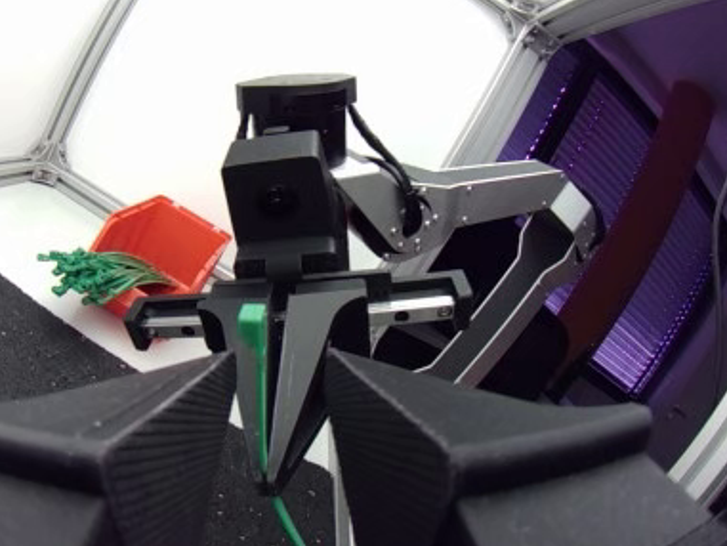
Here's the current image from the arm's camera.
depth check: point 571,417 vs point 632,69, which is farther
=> point 632,69
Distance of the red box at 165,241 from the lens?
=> approx. 66 centimetres
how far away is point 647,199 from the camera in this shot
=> approx. 207 centimetres
